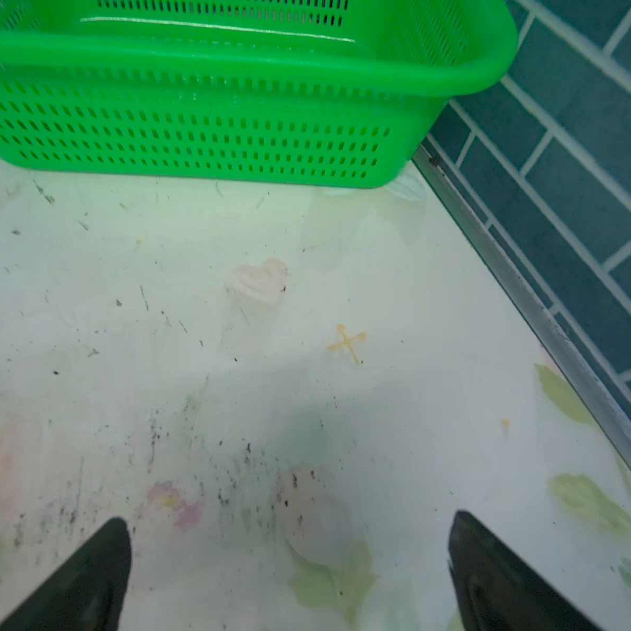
<question>How much left-right adjustment before the fingers are lined up with the green perforated basket at (197, 98)? Answer in metres.</question>
<answer>left by 0.046</answer>
<question>would 0.3 meters of forward travel leave the gripper short of the green perforated basket at (197, 98)
True or false?</question>
<answer>False</answer>
<question>Up or down from the gripper's aim in the wrist cam: how far to the green perforated basket at (197, 98)? Answer in metres.</question>
<answer>up by 0.104</answer>
